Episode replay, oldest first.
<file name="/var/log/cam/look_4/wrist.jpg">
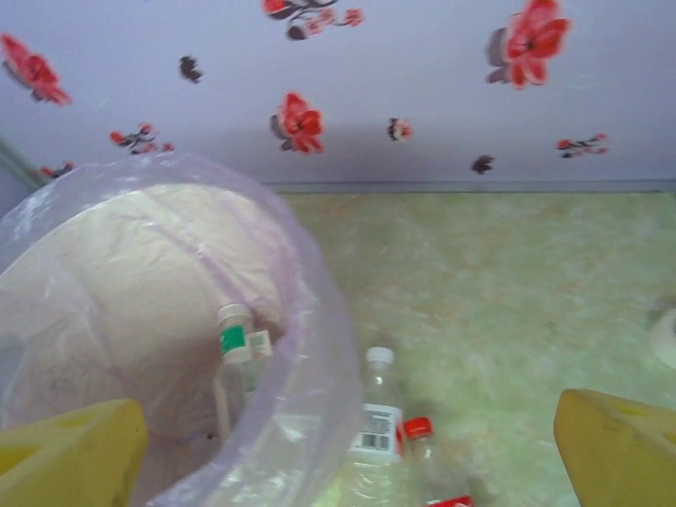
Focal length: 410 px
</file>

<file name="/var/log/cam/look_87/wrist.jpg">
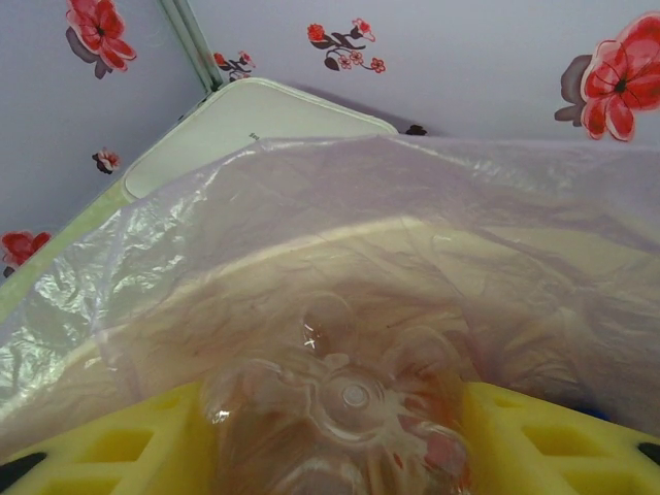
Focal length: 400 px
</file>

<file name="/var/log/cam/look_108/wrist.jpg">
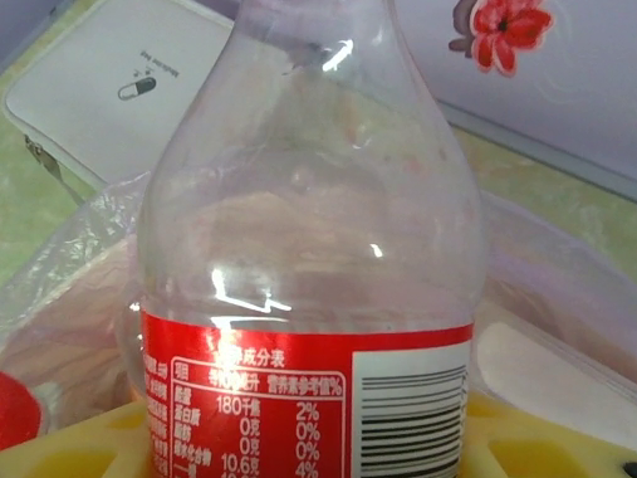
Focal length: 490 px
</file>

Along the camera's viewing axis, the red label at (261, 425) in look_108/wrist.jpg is 5.8 centimetres out.
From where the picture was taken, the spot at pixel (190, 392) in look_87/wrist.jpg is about 8.6 centimetres away.
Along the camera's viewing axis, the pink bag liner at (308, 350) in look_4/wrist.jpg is 22.6 centimetres out.
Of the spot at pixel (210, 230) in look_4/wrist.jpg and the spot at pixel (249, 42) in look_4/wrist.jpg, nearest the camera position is the spot at pixel (210, 230) in look_4/wrist.jpg.
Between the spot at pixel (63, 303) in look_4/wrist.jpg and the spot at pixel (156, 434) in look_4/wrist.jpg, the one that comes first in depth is the spot at pixel (63, 303) in look_4/wrist.jpg.
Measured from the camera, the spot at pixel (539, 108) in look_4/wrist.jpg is 55.3 centimetres away.
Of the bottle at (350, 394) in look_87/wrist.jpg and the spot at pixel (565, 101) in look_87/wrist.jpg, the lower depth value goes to the bottle at (350, 394) in look_87/wrist.jpg.
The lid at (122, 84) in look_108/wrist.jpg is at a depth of 47.7 centimetres.
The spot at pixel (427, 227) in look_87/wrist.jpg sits 10.6 centimetres from the camera.
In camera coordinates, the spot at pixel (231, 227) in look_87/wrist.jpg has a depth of 9.1 centimetres.
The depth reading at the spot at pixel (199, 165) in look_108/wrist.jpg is 7.4 centimetres.
